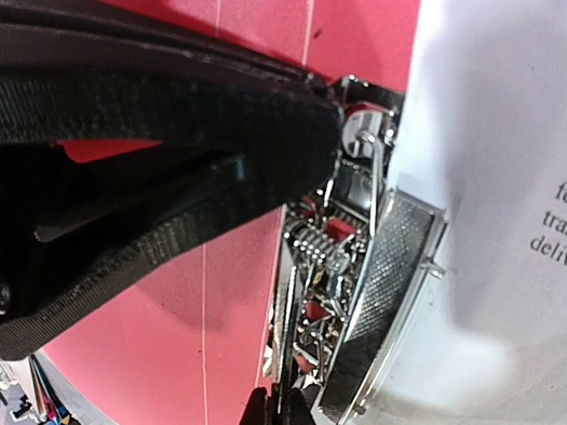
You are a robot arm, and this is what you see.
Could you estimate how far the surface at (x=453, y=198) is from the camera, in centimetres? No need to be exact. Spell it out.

Six centimetres

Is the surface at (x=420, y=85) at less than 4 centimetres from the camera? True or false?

False

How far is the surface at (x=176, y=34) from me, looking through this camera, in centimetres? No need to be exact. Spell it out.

Six centimetres

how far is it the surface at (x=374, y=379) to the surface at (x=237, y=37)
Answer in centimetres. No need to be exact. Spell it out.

Nine centimetres

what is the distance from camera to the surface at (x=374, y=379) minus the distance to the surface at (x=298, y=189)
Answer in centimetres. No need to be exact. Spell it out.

Two centimetres

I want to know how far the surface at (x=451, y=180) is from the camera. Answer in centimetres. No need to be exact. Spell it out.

Six centimetres

